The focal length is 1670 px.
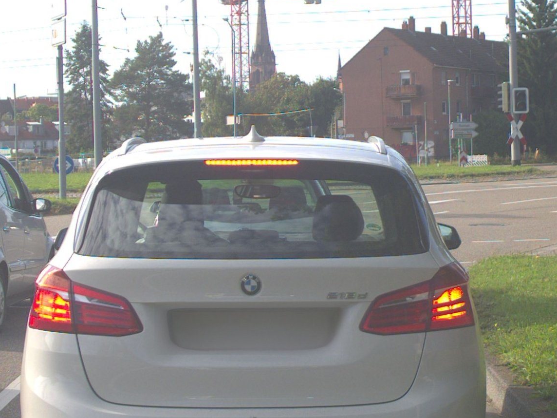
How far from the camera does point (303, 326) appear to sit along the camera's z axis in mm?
5934

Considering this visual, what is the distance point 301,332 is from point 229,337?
0.26 metres

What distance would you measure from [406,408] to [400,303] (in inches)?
14.4

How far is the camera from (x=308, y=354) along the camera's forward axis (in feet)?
19.3

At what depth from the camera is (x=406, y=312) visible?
5899 millimetres

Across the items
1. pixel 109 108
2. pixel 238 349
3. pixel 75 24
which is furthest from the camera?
pixel 109 108

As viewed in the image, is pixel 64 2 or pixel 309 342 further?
pixel 64 2

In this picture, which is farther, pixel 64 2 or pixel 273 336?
pixel 64 2

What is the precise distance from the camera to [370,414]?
5.86 m

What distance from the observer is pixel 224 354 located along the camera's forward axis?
233 inches

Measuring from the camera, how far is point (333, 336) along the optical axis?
233 inches

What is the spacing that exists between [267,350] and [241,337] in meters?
0.11

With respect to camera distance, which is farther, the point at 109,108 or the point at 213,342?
the point at 109,108

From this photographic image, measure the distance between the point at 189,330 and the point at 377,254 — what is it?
0.74 meters

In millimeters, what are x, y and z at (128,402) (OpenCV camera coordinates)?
(-526, 675, 5889)

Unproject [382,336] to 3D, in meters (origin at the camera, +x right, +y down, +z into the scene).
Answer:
(0.37, 0.45, 5.87)

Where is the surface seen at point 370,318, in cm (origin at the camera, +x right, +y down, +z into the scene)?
(33, 38, 589)

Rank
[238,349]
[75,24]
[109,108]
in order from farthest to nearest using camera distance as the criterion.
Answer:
[109,108], [75,24], [238,349]

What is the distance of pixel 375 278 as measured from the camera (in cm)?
585

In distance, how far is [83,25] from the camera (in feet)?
122

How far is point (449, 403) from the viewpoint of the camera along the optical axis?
232 inches

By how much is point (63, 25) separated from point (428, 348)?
33.7 meters

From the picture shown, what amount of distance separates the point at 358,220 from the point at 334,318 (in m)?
0.36
